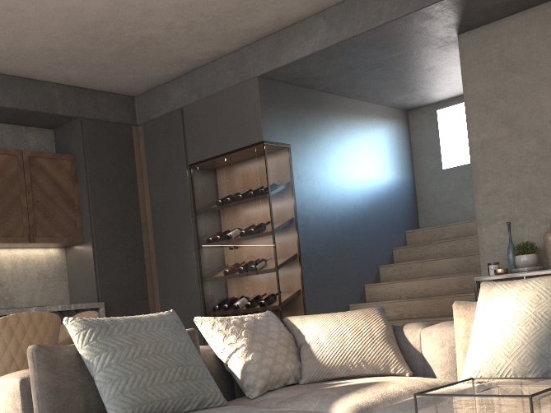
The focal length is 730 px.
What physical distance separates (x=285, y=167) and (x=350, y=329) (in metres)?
3.33

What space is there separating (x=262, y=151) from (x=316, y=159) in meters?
0.70

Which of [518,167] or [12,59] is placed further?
[12,59]

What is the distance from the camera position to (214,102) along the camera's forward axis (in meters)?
6.86

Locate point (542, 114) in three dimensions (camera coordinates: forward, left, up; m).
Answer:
(5.56, -1.96, 0.66)

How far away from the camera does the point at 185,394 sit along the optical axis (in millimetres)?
2629

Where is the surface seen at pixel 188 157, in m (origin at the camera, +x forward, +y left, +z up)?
(7.10, 0.84, 0.46)

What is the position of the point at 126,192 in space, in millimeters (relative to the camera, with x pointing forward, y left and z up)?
(7343, 1500, 134)

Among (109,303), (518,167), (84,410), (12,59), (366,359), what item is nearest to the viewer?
(84,410)

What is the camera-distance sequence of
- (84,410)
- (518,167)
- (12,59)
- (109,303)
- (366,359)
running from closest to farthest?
(84,410), (366,359), (518,167), (12,59), (109,303)

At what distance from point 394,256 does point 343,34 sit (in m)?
2.64

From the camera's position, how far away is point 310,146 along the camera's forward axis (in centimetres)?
691

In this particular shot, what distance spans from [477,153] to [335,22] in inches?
59.5

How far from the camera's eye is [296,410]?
255 centimetres

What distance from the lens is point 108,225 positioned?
7.11m

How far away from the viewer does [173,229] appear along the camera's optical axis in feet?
23.6

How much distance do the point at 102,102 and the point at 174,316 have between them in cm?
483

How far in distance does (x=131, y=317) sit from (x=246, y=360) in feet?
1.99

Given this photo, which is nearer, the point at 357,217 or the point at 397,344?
the point at 397,344

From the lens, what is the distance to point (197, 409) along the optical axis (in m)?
2.66

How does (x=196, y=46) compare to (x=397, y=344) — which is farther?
(x=196, y=46)

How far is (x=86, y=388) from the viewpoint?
259cm

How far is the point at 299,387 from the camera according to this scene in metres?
3.15
